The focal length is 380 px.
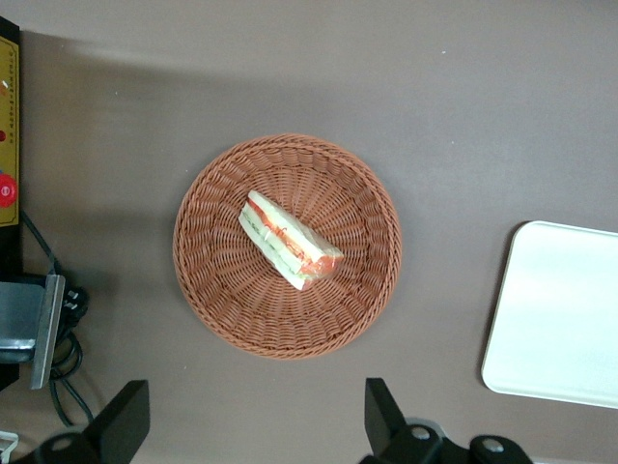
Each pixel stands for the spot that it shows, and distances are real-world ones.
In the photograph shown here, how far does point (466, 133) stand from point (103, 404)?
67.0cm

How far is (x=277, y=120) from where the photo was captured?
1.682ft

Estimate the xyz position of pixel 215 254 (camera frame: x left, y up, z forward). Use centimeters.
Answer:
(13.4, -2.5, 52.3)

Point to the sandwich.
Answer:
[288,242]

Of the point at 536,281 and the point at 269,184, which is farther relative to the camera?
the point at 536,281

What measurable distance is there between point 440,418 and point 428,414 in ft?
0.07

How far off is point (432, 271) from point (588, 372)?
0.966ft

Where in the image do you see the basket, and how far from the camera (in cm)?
(208, 290), 51.2 cm

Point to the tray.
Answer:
[560,319]

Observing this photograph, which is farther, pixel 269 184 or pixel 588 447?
pixel 588 447

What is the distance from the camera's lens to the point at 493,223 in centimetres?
54.0

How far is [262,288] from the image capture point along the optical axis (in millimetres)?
535

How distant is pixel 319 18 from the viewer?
1.628 feet

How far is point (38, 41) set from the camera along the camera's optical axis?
0.49m

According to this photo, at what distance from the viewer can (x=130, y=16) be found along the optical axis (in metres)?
0.49

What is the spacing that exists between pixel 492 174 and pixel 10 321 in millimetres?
681

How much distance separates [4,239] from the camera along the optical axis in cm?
49.8

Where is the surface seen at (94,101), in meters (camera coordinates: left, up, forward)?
(0.296, 0.185, 0.506)

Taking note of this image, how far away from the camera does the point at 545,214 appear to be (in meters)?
0.54

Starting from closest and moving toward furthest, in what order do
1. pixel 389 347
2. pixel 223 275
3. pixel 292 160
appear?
pixel 292 160 < pixel 223 275 < pixel 389 347
